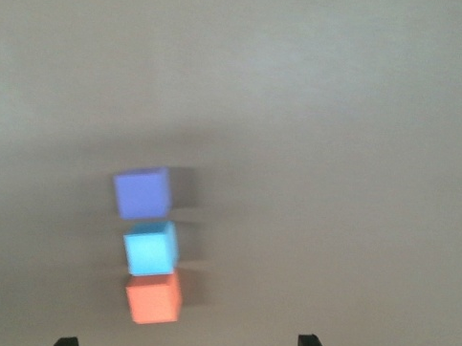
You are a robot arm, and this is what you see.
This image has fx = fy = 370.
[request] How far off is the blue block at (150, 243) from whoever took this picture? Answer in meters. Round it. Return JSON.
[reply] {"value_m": 0.54}
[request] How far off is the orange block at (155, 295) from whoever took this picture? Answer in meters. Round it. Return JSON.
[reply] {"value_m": 0.55}
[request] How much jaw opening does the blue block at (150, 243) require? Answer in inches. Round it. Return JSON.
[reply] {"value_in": 3}
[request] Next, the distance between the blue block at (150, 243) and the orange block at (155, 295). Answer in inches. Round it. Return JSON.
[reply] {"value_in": 3}
